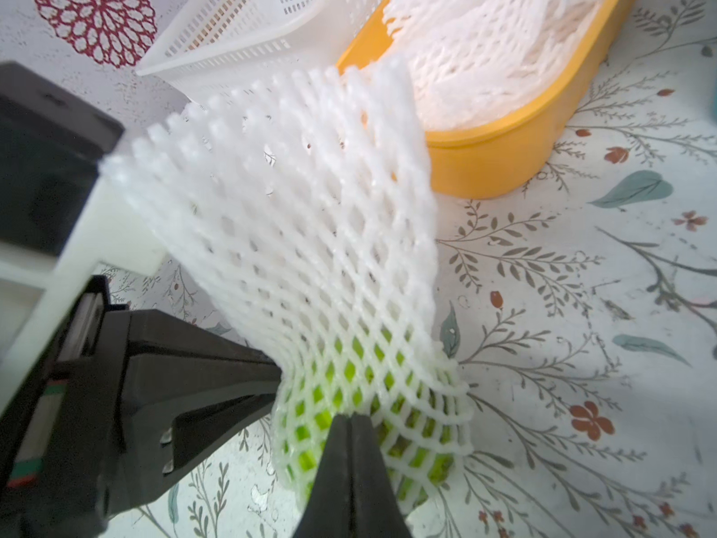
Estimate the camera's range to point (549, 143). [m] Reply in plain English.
Point (549, 143) appears at a camera distance of 0.171 m.
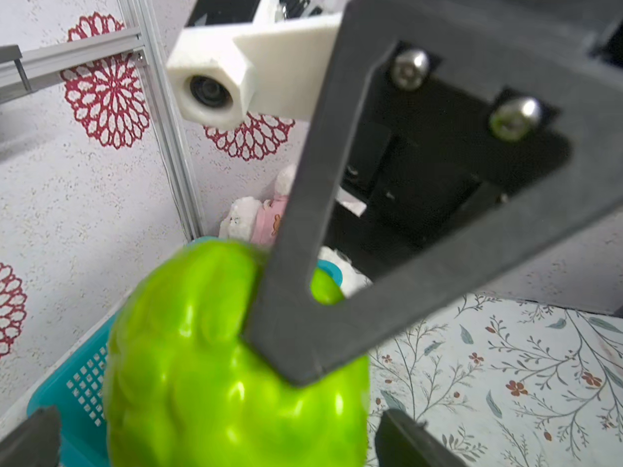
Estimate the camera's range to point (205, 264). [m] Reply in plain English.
Point (205, 264) appears at a camera distance of 0.072 m.
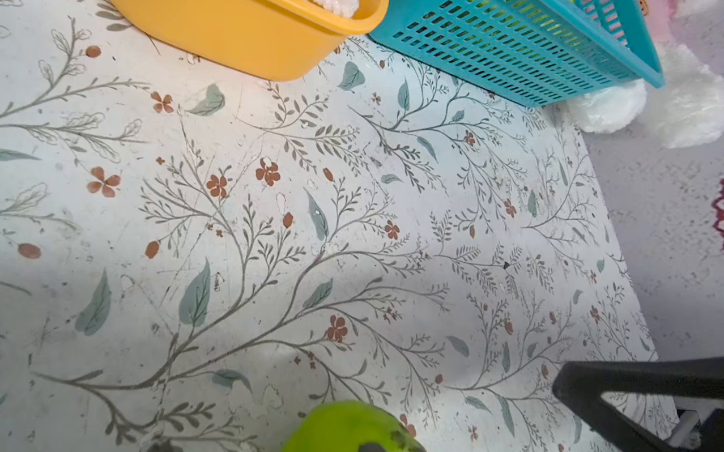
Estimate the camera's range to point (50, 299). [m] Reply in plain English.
Point (50, 299) appears at a camera distance of 0.125 m.
